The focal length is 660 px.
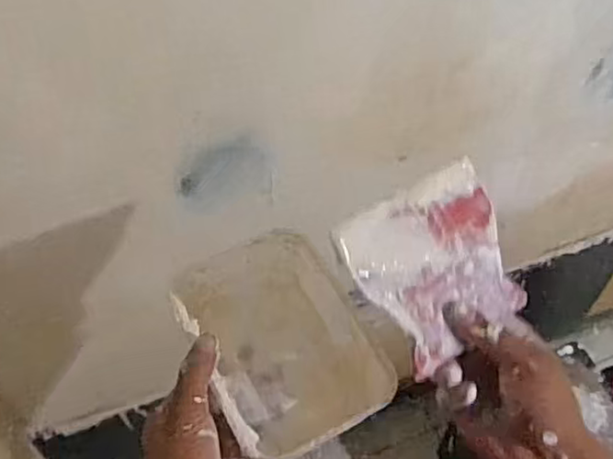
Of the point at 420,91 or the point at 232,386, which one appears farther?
the point at 420,91

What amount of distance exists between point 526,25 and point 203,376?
51.6 cm

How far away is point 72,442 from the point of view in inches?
44.32

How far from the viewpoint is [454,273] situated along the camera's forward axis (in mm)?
419

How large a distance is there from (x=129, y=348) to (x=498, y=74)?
0.613 meters

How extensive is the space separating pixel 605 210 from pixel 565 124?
362mm

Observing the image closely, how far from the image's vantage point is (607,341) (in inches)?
65.69

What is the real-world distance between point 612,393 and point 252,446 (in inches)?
38.03

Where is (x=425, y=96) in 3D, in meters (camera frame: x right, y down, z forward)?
(0.140, -0.156, 0.766)

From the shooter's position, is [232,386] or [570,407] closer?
[570,407]

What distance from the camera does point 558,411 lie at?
1.310ft

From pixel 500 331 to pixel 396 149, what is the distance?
1.432 ft

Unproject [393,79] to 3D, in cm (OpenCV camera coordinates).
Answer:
(9.9, -17.1, 74.4)

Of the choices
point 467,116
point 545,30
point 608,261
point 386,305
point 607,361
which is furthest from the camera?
point 607,361

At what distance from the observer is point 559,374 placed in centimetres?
41.3

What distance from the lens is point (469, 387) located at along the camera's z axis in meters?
0.395

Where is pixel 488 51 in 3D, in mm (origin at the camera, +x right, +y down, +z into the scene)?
(206, -201, 732)

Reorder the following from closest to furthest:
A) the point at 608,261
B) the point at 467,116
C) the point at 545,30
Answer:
1. the point at 545,30
2. the point at 467,116
3. the point at 608,261

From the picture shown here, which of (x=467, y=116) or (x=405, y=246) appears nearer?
(x=405, y=246)

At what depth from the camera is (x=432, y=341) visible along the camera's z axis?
1.316 ft

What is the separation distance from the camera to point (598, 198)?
3.707ft

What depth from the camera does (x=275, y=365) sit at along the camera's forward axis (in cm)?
50.6

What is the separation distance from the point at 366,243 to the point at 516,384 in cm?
12.7
